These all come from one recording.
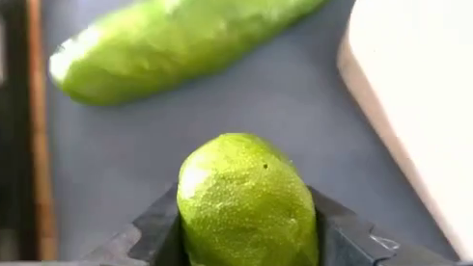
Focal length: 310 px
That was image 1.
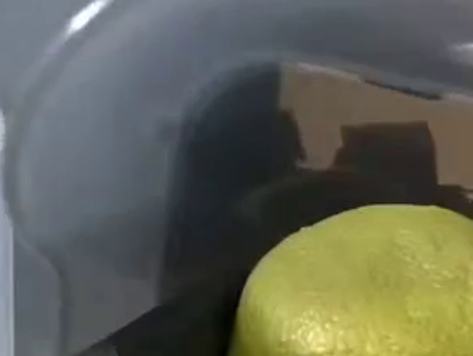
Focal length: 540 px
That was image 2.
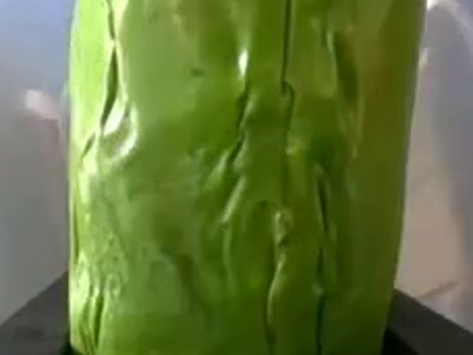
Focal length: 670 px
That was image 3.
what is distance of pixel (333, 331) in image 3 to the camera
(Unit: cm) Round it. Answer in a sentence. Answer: Pixel (333, 331) in image 3 lies at roughly 7 cm from the camera.
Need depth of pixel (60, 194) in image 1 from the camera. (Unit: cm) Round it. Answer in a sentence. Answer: The z-distance from the camera to pixel (60, 194) in image 1 is 15 cm.
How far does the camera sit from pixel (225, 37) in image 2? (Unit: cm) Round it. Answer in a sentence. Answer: The depth at pixel (225, 37) in image 2 is 12 cm.
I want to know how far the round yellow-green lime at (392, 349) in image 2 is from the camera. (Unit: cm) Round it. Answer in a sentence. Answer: Looking through the camera, the round yellow-green lime at (392, 349) in image 2 is about 7 cm away.
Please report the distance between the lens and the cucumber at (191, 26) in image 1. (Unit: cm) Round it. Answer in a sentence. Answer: The depth of the cucumber at (191, 26) in image 1 is 13 cm.
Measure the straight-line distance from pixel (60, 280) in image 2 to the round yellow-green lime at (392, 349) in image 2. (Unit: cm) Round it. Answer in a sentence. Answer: A string stretched from pixel (60, 280) in image 2 to the round yellow-green lime at (392, 349) in image 2 would measure 8 cm.
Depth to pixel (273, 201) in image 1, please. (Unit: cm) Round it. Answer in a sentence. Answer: Pixel (273, 201) in image 1 has a depth from the camera of 8 cm.
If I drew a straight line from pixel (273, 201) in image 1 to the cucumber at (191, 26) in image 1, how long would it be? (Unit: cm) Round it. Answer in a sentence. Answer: The estimated distance from the cucumber at (191, 26) in image 1 to pixel (273, 201) in image 1 is 8 cm.
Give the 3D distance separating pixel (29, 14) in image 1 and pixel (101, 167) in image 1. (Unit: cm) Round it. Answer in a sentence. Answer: Between pixel (29, 14) in image 1 and pixel (101, 167) in image 1, the distance is 9 cm.
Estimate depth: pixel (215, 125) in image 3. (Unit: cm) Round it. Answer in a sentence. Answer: The camera is separated from pixel (215, 125) in image 3 by 6 cm.
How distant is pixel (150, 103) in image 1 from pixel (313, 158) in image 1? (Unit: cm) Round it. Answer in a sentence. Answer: The distance from pixel (313, 158) in image 1 to pixel (150, 103) in image 1 is 8 cm.
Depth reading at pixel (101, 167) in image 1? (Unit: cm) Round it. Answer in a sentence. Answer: Pixel (101, 167) in image 1 has a depth from the camera of 15 cm.
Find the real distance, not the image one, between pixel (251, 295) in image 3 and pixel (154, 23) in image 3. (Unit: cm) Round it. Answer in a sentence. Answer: Between pixel (251, 295) in image 3 and pixel (154, 23) in image 3, the distance is 3 cm.
